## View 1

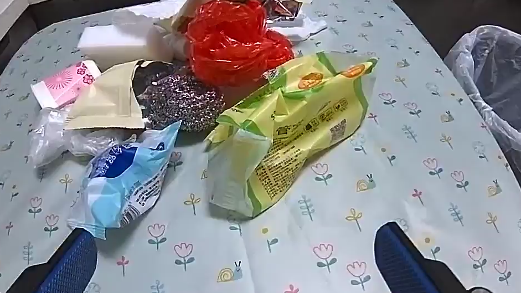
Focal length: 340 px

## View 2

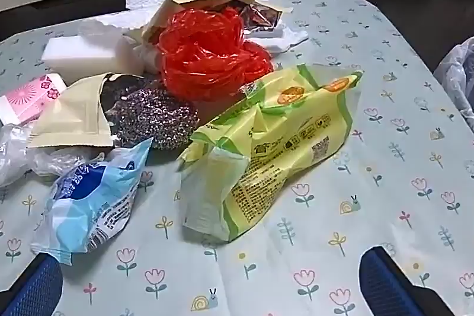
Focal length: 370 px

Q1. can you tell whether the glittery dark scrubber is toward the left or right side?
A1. Left.

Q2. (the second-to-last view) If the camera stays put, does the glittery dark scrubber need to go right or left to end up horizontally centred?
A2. Right.

